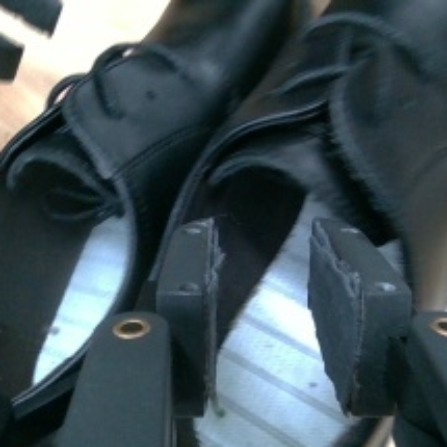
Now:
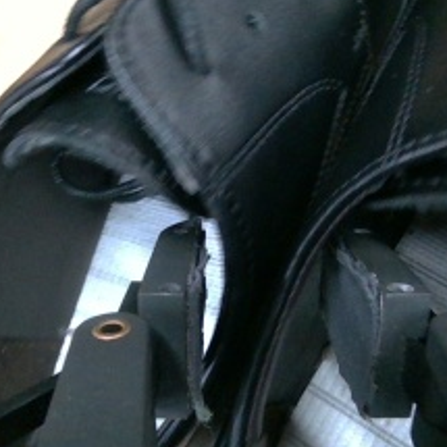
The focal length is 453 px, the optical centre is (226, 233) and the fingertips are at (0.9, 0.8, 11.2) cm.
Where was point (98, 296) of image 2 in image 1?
[74, 303]
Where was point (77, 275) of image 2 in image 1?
[60, 286]
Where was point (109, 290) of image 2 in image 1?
[83, 299]
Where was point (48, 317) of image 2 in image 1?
[35, 315]
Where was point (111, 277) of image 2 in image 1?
[84, 289]
